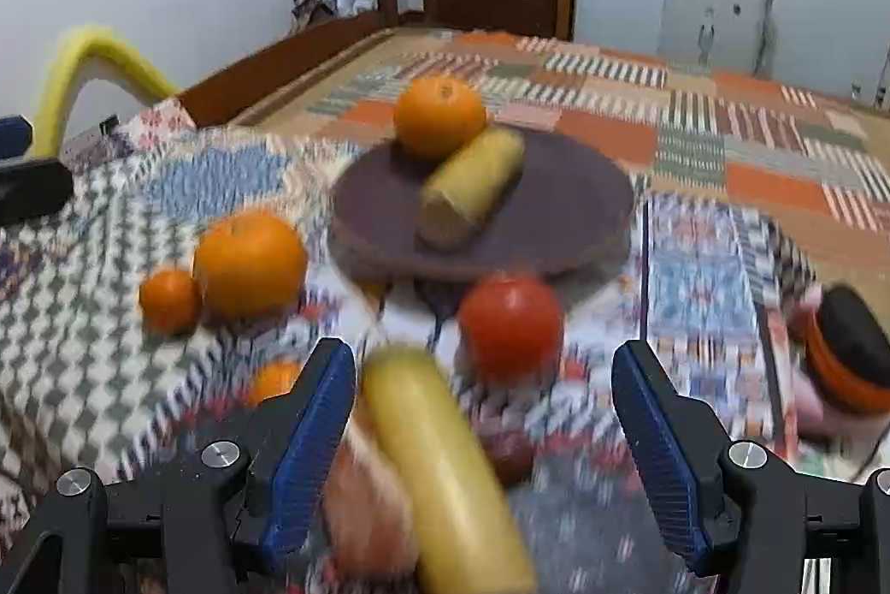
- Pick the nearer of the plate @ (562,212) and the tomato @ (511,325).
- The nearer one is the tomato.
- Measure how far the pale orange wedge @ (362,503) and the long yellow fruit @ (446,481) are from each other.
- Just about 0.036 m.
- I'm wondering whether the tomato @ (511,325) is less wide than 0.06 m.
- Yes
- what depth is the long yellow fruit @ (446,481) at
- Looks like 0.161 m.
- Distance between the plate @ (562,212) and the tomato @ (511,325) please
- Best guess: 0.133 m.
